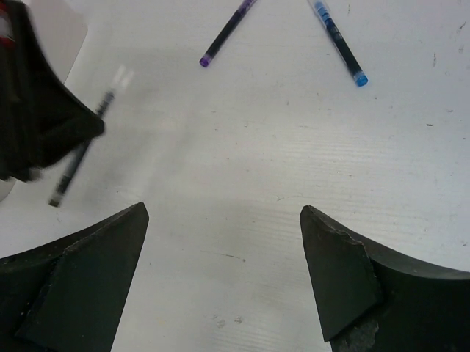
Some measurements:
Left or right of the claw is the blue pen located at (x=338, y=37)? Reply in plain English.
Relative to the end effector, the blue pen located at (x=338, y=37) falls on the right.

Tell me whether the jaws would still fall short of the blue pen located at (x=338, y=37) once pushed 5 in along their axis.
yes

how far do the fingers have to go forward to get to the purple pen located at (x=227, y=28)
Reply in plain English.
Moving straight along its axis, the tool tip reaches the level of the purple pen located at (x=227, y=28) after 10.3 in.

